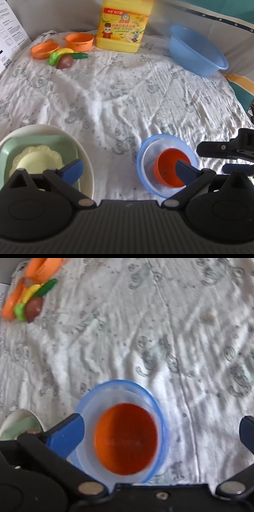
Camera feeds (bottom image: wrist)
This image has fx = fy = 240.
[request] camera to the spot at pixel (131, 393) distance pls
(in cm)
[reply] It's roughly 21.3cm from the lens.
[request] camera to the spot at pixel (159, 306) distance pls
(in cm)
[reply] It's roughly 27.8cm from the lens.
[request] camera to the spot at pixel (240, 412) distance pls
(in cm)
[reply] It's roughly 19.4cm from the lens.
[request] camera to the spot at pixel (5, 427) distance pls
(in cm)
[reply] It's roughly 37.8cm from the lens.
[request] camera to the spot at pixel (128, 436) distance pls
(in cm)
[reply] It's roughly 21.4cm from the lens.
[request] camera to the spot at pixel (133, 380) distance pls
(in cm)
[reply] It's roughly 26.4cm from the lens.
